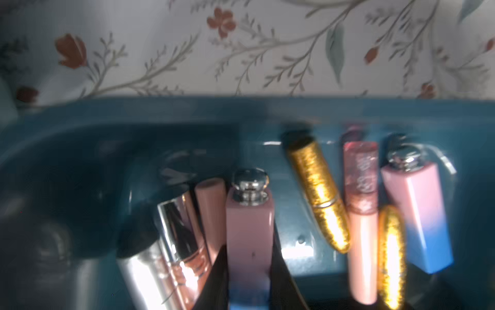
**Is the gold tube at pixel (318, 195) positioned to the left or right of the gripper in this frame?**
right

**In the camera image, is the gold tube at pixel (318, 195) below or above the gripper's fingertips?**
above

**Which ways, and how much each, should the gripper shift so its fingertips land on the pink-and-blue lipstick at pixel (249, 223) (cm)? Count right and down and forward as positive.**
(0.1, -3.3, -1.1)

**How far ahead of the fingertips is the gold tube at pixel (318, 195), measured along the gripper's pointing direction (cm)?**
1.5

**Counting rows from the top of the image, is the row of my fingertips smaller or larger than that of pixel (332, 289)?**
smaller

